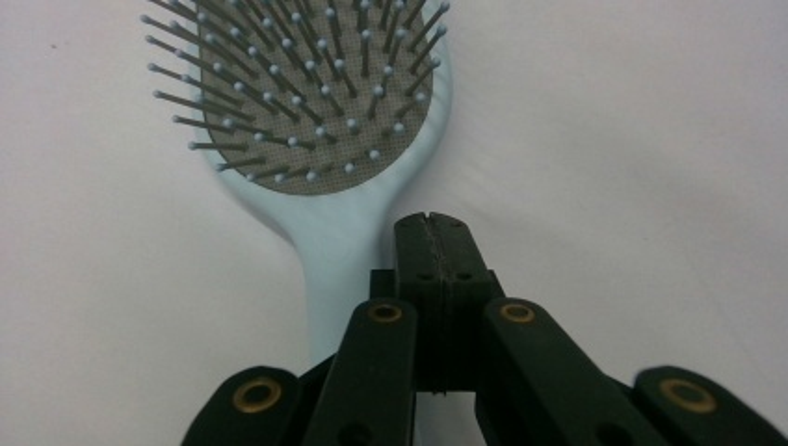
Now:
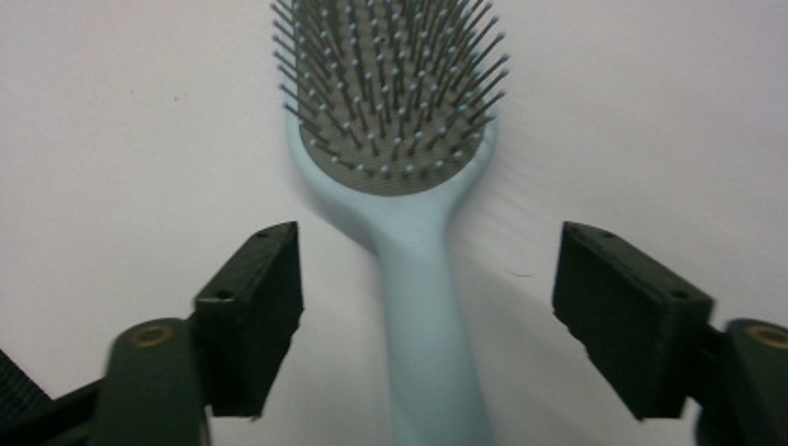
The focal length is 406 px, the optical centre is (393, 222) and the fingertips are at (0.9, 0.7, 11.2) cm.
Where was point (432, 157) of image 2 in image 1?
[359, 144]
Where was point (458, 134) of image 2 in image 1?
[391, 112]
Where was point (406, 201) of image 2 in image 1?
[328, 200]
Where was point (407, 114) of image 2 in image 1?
[329, 92]
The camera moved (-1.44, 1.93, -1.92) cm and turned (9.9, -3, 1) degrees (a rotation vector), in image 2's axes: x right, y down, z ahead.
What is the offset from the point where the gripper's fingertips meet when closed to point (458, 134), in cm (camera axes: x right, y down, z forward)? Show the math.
Match in image 1: (391, 112)
Lens distortion: small
With the camera's turn undone = (391, 112) rotated by (-9.9, 3, -1) degrees = (411, 184)
Parallax in y = 184 - 134 = 50 px
Pixels from centre = 184 - 222 = -38 px
Depth = (focal length · move down - pixels from centre · move ahead) / parallax = (406 · 1.93 - (-38) · (-1.92)) / 50 = (783.58 - 72.96) / 50 = 710.62 / 50 = 14.2 cm
Right of the camera = (x - centre x) · depth / focal length = (458 - 393) · 14.2 / 406 = 2.3 cm
Down from the camera = (y - centre y) · depth / focal length = (134 - 222) · 14.2 / 406 = -3.1 cm
From the fingertips = (right, down, depth) - fingertips = (2.3, -3.1, 14.2) - (0.9, 0.7, 11.2) = (1.4, -3.8, 3.0) cm
Between the fingers? no
